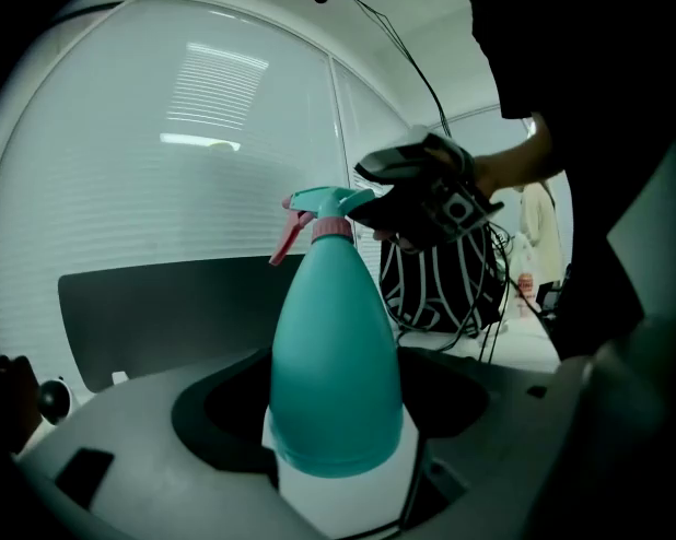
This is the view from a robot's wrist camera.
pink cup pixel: No pink cup visible.
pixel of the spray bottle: (335, 362)
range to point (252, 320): 13.7 inches.
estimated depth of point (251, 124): 14.5 inches.
